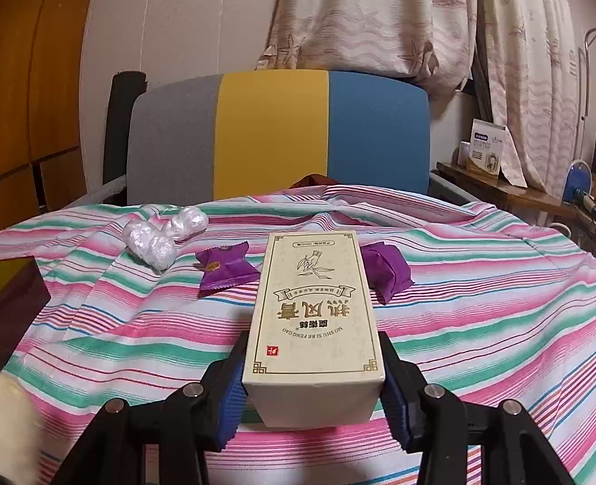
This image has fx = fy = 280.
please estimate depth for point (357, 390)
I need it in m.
0.087 meters
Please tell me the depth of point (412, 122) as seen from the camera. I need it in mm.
856 millimeters
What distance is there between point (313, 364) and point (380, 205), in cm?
40.4 centimeters
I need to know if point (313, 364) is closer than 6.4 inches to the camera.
yes
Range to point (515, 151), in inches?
34.6 inches
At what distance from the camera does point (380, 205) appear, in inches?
18.0 inches
